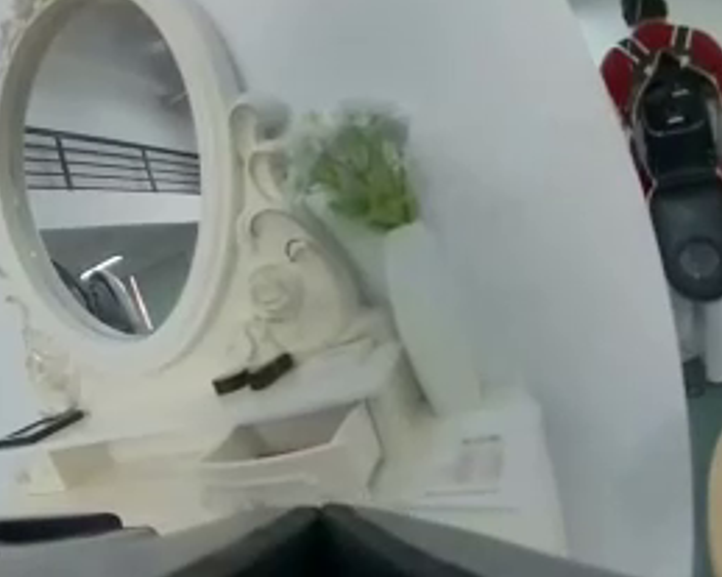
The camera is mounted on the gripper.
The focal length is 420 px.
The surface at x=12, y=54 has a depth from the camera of 53.0 cm.
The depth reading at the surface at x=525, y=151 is 42.8 cm.
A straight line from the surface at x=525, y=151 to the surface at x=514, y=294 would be 15.4 cm long.
